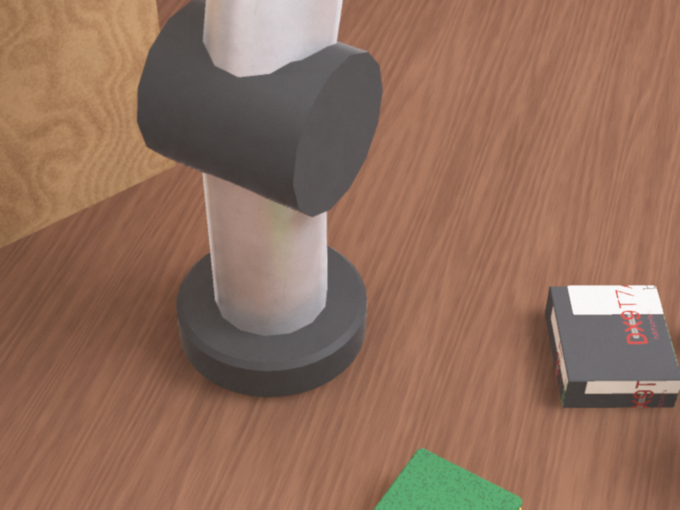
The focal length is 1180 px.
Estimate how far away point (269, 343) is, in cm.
78.2
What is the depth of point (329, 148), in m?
0.68
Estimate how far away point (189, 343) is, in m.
0.80
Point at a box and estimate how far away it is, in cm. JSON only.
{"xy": [611, 347], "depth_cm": 78.9}
